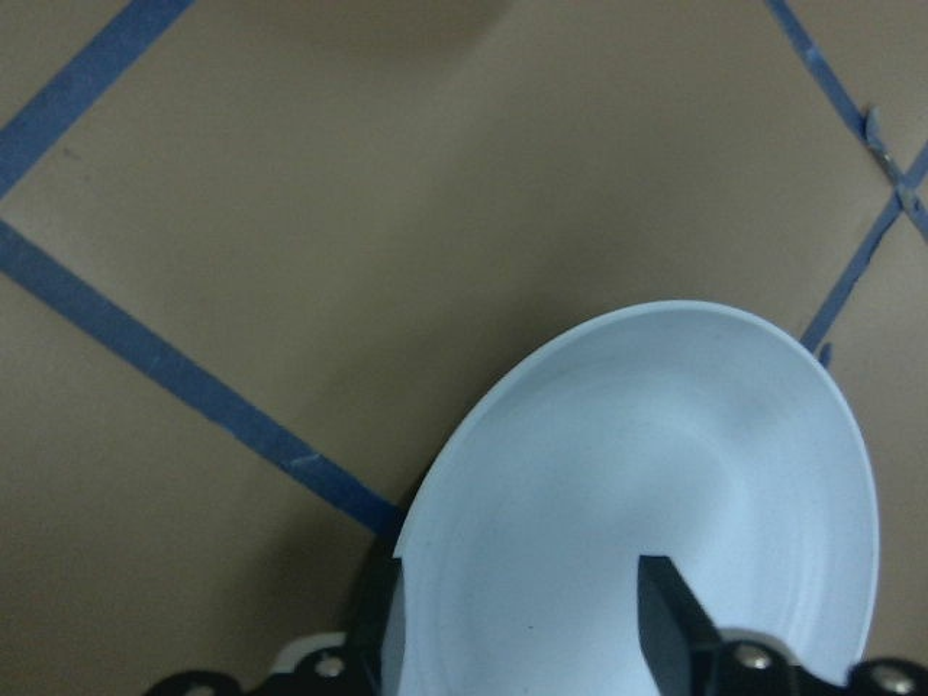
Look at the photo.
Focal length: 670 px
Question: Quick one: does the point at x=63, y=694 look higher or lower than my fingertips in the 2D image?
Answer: In the 2D image, the point at x=63, y=694 appears lower than the fingertips.

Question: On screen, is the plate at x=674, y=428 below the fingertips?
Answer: No.

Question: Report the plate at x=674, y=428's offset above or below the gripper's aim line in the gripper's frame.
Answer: It's 2.0 cm up in the gripper's frame.

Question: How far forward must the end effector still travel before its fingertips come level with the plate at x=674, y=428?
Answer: Estimated 8.4 cm.

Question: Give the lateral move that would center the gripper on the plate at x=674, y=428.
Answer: Looks like 6.1 cm right.

